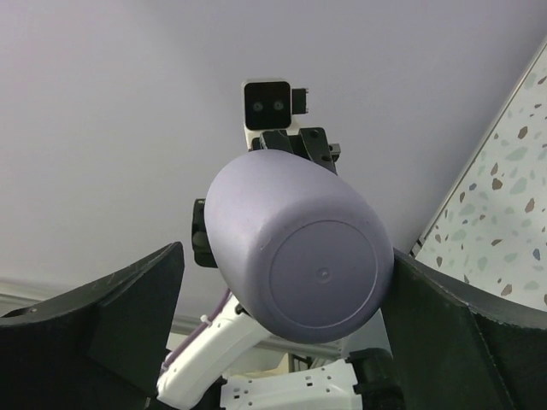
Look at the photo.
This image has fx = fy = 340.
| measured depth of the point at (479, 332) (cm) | 7 |
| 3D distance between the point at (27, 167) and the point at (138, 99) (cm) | 25 |
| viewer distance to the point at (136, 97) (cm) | 54 |
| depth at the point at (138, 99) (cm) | 54 |
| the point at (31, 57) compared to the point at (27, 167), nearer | point at (31, 57) |
